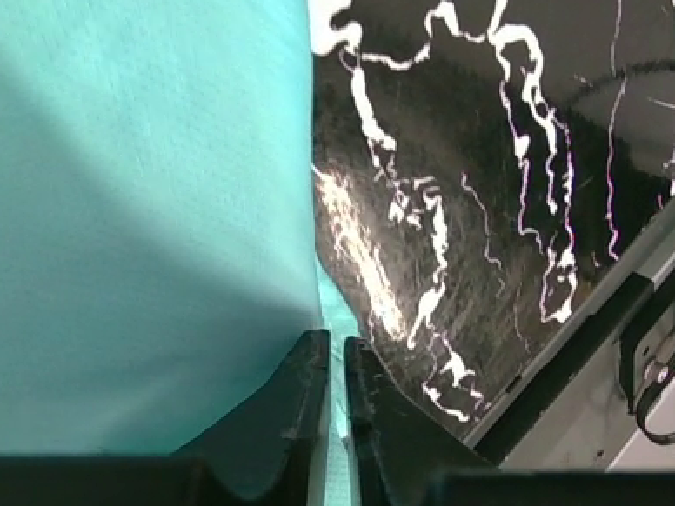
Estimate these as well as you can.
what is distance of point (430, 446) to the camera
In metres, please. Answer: Somewhere near 0.09 metres.
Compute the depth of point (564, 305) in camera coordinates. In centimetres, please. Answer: Depth: 28 centimetres.
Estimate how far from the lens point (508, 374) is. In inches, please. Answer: Its depth is about 11 inches.
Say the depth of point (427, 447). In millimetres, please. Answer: Its depth is about 85 millimetres.
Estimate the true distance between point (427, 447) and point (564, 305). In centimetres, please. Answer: Just about 21 centimetres.
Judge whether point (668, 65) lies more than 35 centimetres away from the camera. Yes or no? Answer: No.
